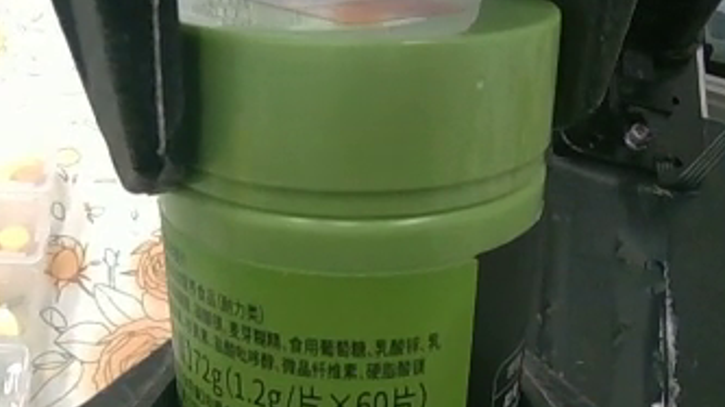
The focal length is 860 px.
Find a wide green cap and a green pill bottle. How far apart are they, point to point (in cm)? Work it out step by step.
Wide green cap: pixel (338, 83), depth ~ 8.3 cm
Green pill bottle: pixel (353, 225), depth ~ 8.9 cm
Offset in the image plane ~ 1.4 cm
Depth offset = 8.9 - 8.3 = 0.6 cm
Distance = sqrt(offset in the image plane**2 + depth offset**2) = sqrt(1.4**2 + 0.6**2) = 1.5 cm
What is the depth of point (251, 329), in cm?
9.7
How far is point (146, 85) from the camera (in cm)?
8.5
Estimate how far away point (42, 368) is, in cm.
27.8
